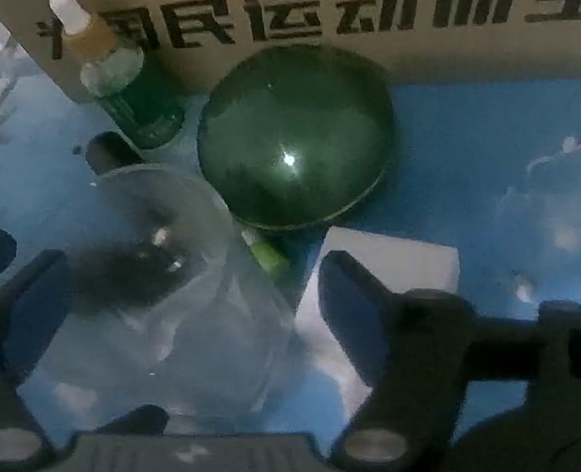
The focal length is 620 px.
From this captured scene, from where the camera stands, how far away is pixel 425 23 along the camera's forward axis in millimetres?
258

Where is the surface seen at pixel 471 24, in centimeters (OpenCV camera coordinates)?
(8.2, -8.9, 25.4)

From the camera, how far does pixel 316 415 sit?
0.254 meters

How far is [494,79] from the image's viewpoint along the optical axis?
0.284m

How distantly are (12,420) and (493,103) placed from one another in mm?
265

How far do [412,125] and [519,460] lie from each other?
24.3 cm

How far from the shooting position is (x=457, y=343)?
0.279 feet

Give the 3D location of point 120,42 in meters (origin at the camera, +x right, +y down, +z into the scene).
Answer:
(-0.081, -0.092, 0.279)

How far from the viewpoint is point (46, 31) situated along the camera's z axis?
30.5 centimetres

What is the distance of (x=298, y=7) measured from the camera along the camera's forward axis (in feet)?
0.846

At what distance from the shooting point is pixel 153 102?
29.6 cm

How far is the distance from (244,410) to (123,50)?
0.573 ft

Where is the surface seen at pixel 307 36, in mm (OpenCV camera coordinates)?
(9, -90, 274)

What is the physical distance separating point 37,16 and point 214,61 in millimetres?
99

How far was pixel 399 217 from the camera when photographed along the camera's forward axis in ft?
0.897

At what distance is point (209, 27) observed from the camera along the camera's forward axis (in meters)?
0.277
